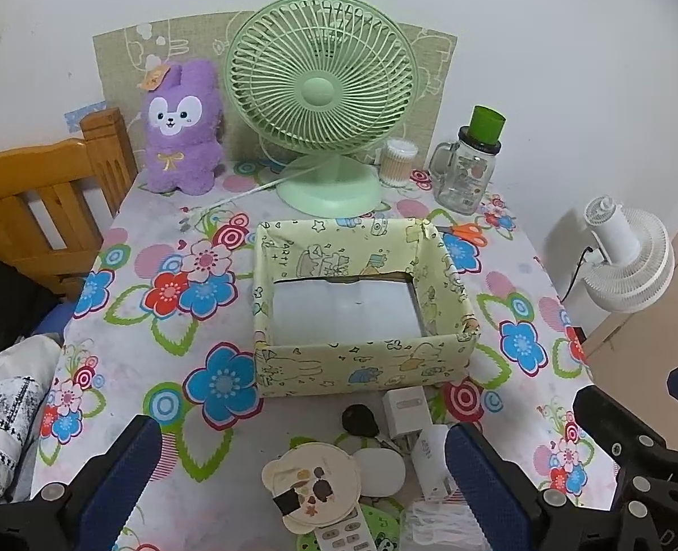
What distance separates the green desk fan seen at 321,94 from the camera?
13.4 in.
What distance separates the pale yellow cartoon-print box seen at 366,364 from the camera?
11.2 in.
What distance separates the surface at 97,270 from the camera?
16.0 in.
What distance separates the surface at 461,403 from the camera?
13.8 in.
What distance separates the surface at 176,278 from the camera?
16.3 in.
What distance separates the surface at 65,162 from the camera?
18.9 in.
